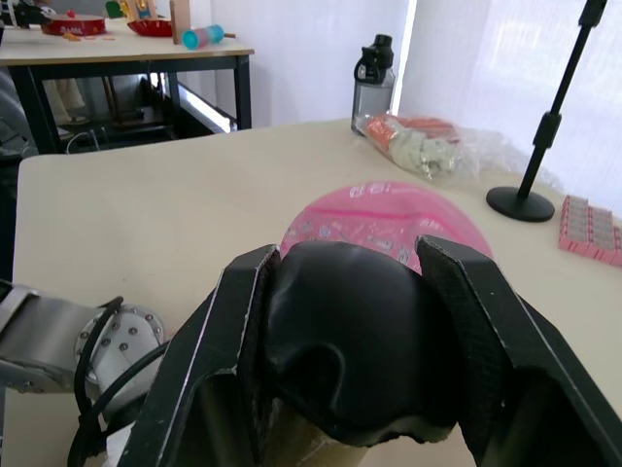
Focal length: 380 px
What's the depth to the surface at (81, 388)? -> 24.0 cm
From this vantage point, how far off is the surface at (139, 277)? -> 43.7 cm
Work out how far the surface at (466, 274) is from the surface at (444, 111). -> 94.7 cm
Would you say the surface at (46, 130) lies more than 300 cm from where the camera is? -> nope
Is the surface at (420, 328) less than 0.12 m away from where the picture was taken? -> yep
